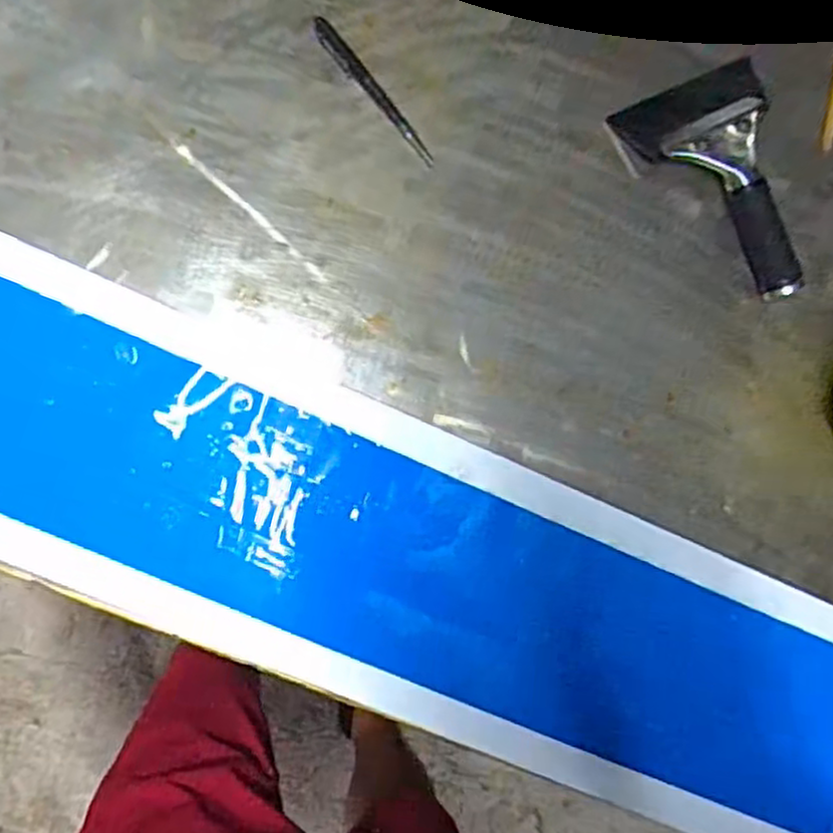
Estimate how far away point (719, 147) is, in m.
0.518
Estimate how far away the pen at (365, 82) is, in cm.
51.9
